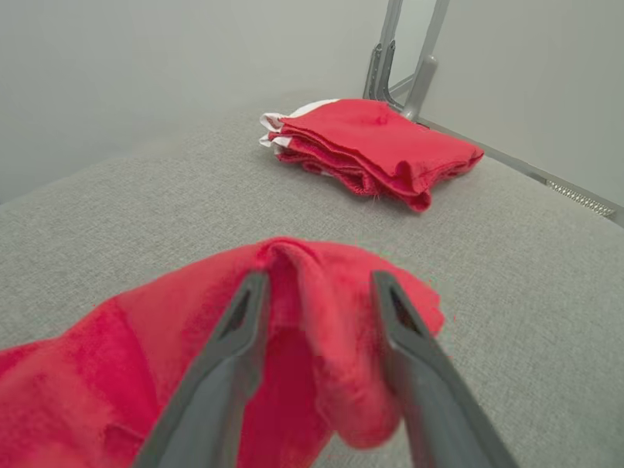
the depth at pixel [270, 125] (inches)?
13.2 in.
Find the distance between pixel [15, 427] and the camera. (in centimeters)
Around 14.2 cm.
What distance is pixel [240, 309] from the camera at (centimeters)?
Estimated at 9.3 cm.
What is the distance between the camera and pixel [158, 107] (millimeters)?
Close to 666 mm.
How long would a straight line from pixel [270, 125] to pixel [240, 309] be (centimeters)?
It comes to 26.6 cm.
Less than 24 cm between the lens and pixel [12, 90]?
No.
